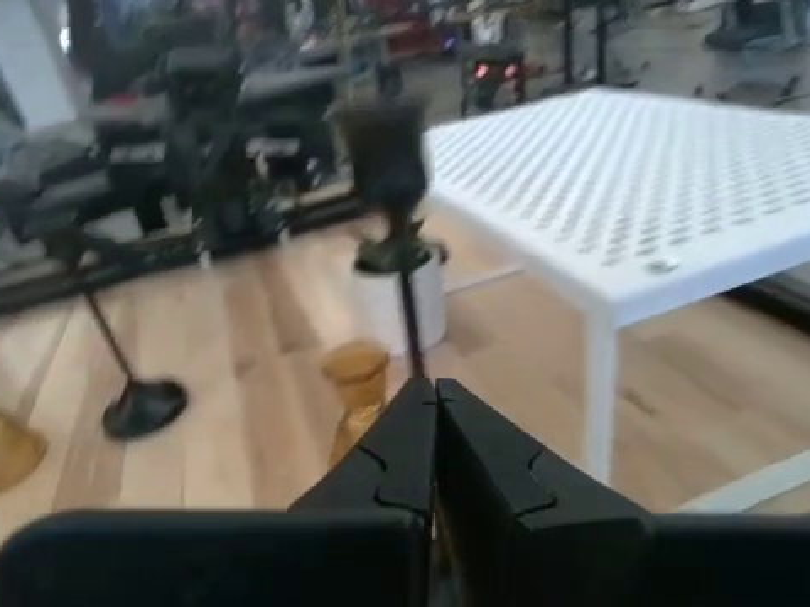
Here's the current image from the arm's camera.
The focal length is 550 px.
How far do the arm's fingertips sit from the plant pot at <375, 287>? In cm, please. The plant pot at <375, 287> lies roughly 32.0cm from the fingertips.
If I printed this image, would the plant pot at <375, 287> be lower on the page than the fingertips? No.
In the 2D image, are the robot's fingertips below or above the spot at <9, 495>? The robot's fingertips appear above the spot at <9, 495> in the 2D image.
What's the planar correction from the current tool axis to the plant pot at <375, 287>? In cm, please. The alignment correction needed for the plant pot at <375, 287> in the gripper's frame is 1.6cm left and 8.0cm down.
